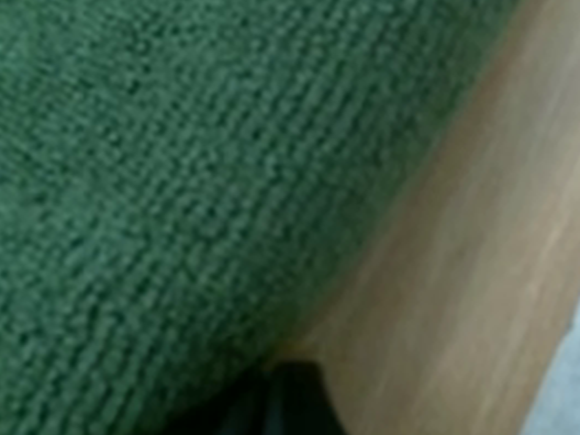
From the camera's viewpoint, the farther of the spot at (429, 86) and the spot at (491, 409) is the spot at (491, 409).
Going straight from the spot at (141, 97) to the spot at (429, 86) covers 1.3 in.
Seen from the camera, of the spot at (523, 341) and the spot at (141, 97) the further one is the spot at (523, 341).
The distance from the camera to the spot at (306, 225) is 3.8 in.
